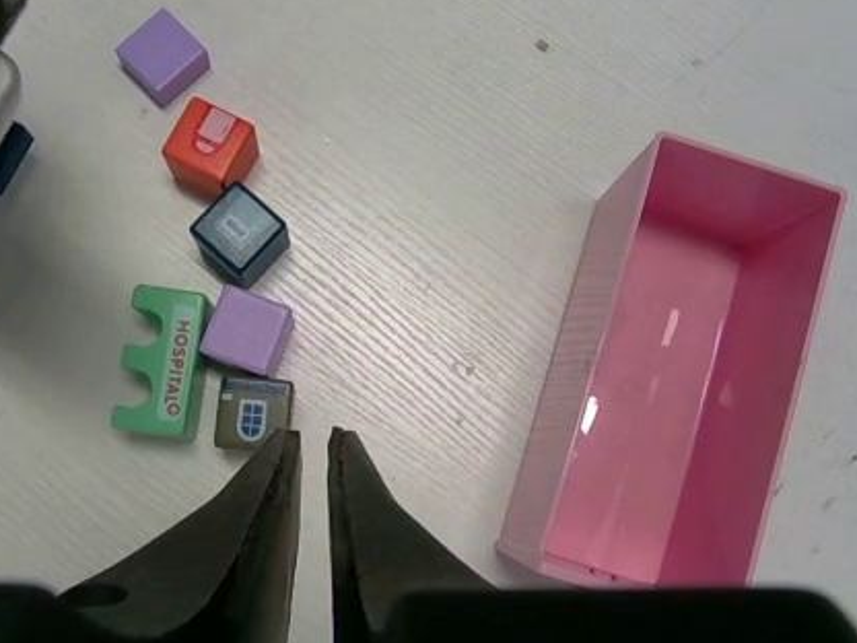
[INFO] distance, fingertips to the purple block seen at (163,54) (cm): 26.9
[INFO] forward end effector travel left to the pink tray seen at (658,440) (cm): 11.5
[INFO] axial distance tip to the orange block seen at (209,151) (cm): 19.8
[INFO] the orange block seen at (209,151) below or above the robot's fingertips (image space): above
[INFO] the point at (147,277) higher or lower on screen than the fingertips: higher
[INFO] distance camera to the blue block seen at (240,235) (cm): 33.2
